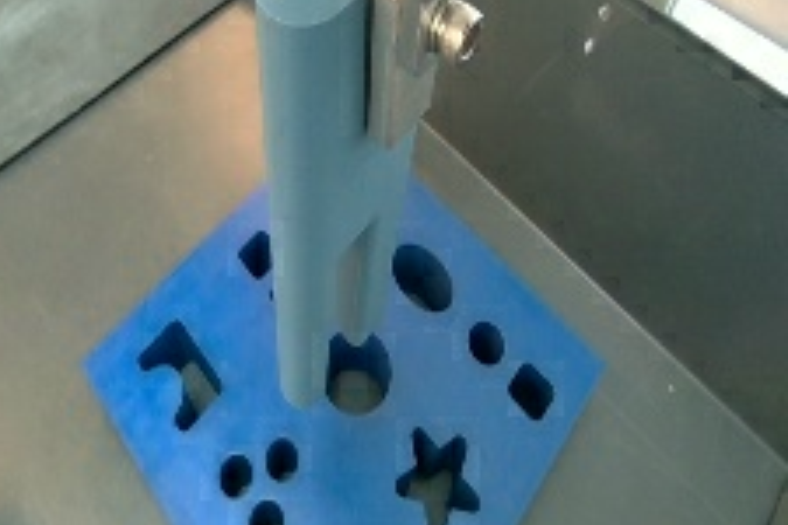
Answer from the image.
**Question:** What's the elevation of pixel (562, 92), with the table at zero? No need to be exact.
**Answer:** 8 cm

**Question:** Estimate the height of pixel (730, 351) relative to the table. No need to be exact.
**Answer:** 3 cm

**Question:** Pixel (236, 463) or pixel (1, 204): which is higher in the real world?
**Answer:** pixel (236, 463)

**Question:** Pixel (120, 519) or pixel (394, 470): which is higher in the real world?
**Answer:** pixel (394, 470)

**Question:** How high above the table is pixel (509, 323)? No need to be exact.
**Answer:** 5 cm

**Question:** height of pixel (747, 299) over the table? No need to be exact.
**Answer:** 6 cm

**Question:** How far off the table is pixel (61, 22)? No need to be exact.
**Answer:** 5 cm

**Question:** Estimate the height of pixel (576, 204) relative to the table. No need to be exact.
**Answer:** 3 cm

